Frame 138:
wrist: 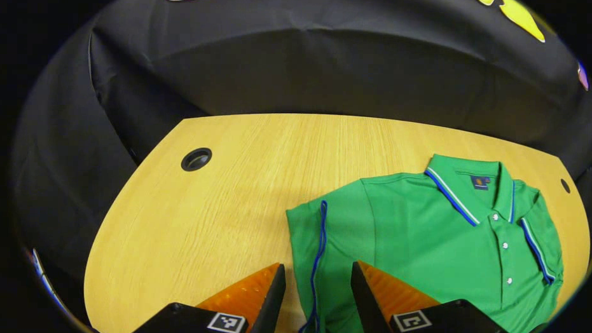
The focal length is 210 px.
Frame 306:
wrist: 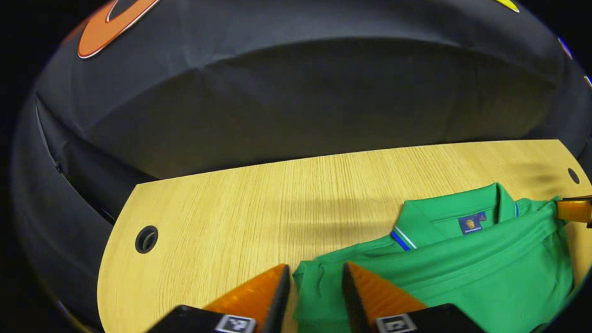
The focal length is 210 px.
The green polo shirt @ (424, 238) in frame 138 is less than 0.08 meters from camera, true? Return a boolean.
False
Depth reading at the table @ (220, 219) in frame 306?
Approximately 0.236 meters
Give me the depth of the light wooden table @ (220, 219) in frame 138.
Approximately 0.202 meters
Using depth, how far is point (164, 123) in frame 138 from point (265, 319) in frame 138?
Approximately 0.519 meters
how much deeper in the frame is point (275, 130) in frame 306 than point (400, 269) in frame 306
Approximately 0.129 meters
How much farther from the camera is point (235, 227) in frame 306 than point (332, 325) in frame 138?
0.112 meters
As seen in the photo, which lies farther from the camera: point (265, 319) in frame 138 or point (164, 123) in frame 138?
Point (164, 123) in frame 138
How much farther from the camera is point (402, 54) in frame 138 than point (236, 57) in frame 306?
0.045 meters
